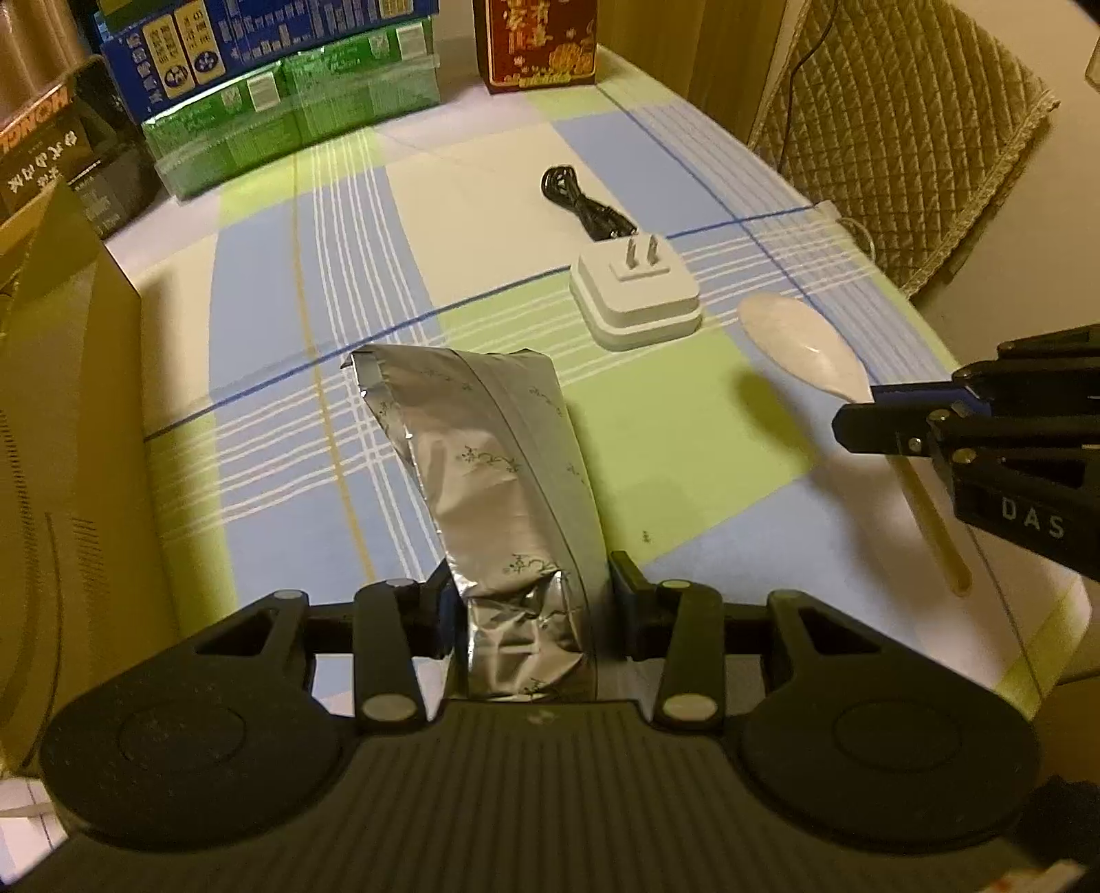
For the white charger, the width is 6.5 centimetres.
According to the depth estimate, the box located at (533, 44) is 35.5 centimetres from the camera.
